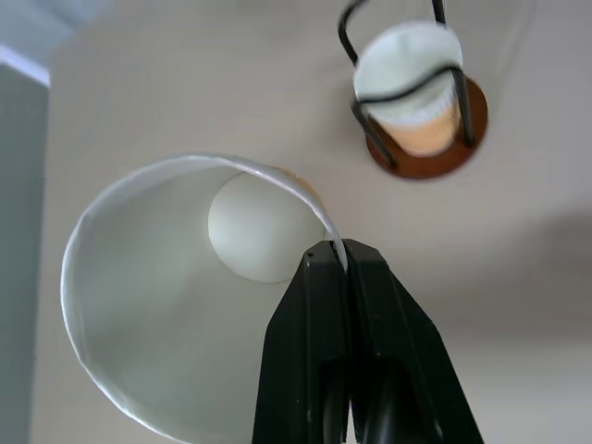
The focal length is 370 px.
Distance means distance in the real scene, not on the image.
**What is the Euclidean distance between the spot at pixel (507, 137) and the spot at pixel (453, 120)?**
52 mm

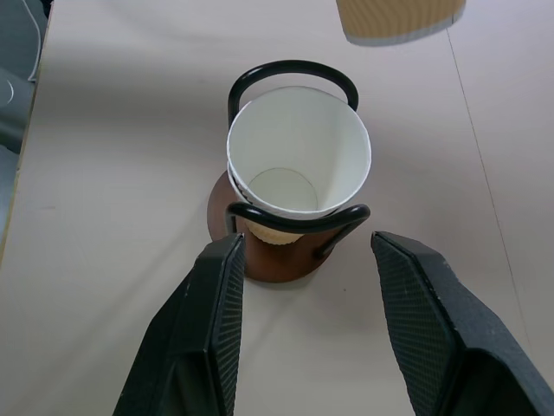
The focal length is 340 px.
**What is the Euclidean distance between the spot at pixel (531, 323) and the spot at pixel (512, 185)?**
116 mm

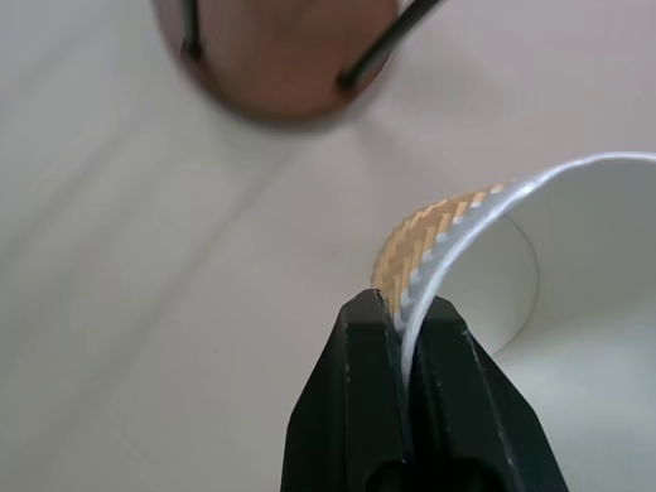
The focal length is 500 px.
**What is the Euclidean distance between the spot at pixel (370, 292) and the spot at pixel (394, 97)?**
156 mm

